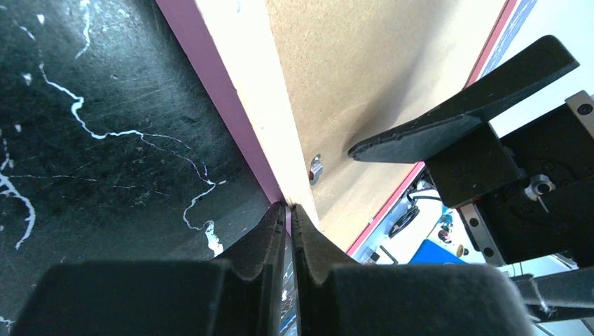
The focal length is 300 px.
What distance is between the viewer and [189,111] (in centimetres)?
9.1

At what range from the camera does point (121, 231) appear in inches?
3.84

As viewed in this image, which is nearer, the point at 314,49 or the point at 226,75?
the point at 226,75

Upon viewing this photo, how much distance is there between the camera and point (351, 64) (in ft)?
0.426

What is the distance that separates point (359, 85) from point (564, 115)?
0.402 ft

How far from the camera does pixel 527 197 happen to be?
18.1cm

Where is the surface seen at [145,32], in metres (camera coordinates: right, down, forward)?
(-0.034, -0.032, 0.069)

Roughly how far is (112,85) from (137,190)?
0.116ft

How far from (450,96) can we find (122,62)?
365mm

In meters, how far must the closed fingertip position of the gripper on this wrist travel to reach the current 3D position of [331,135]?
0.044

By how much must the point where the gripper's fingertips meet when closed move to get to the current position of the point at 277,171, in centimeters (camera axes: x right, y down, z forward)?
(-0.3, -1.7, -3.6)

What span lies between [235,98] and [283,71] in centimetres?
2.6

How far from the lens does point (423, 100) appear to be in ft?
0.869

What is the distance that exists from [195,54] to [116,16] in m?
0.018

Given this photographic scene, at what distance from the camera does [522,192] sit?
0.598 ft

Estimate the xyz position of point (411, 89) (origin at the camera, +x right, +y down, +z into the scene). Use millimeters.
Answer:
(87, -59, 219)

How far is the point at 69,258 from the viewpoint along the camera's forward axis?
8.8 centimetres

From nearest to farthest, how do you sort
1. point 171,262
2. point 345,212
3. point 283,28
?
point 171,262 → point 283,28 → point 345,212

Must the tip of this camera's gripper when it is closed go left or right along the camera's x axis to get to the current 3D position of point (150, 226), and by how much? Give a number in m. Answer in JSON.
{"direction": "left", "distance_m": 0.047}

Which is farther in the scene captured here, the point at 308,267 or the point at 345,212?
the point at 345,212

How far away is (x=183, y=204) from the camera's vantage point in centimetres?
11.4

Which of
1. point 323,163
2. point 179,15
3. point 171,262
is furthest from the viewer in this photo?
point 323,163

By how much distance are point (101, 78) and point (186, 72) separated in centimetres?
2.2

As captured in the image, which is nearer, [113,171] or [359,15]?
[113,171]

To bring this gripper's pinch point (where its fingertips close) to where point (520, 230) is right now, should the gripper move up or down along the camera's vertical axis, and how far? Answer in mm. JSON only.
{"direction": "down", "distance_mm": 19}

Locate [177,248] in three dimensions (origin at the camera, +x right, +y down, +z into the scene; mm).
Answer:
(-48, 33, 127)

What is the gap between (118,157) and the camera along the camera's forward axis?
0.082 metres
